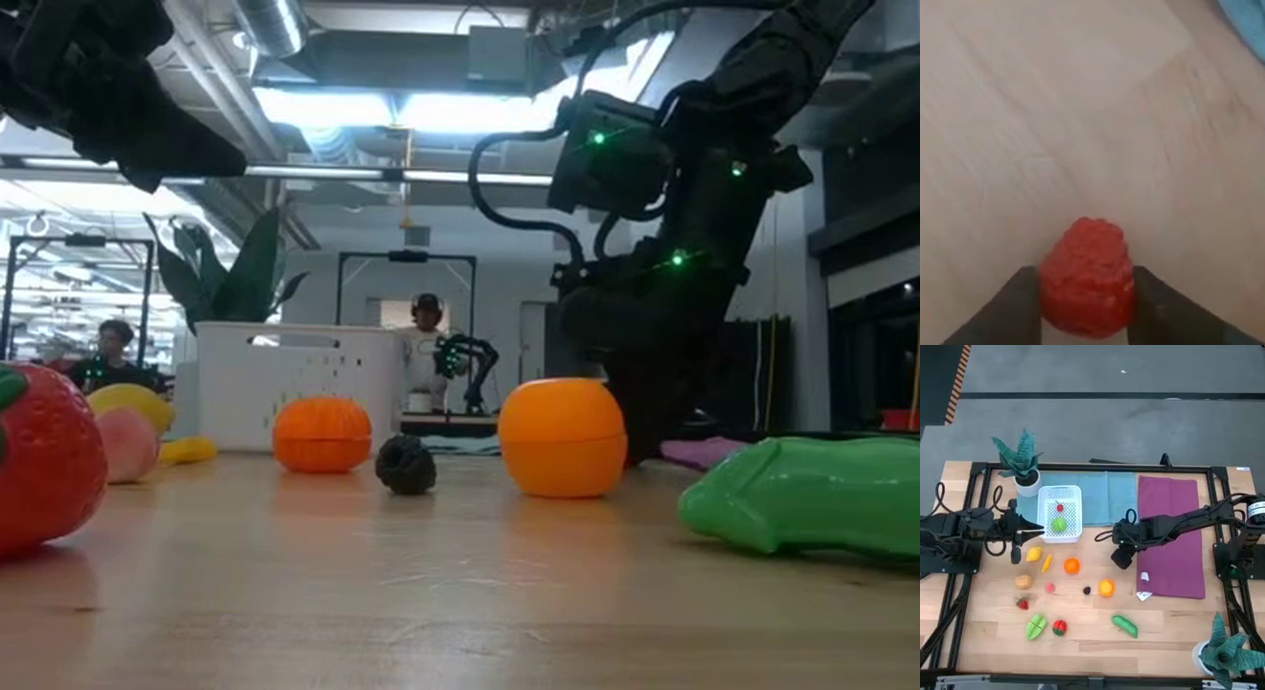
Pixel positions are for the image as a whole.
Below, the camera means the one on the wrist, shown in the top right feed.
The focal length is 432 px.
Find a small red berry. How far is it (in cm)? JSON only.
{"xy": [1088, 278], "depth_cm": 8.6}
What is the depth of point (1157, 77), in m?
0.095
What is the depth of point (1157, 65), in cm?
9.5
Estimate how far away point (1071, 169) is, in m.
0.096
